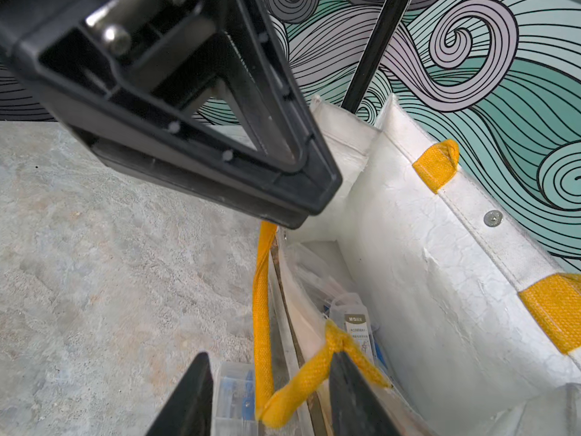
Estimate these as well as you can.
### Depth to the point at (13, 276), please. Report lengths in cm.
~30.3 centimetres

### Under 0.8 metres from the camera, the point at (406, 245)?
yes

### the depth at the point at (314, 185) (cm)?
~9.8 centimetres

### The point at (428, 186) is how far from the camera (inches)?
~12.4 inches

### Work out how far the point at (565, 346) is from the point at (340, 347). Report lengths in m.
~0.158 metres

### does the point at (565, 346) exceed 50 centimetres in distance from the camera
no

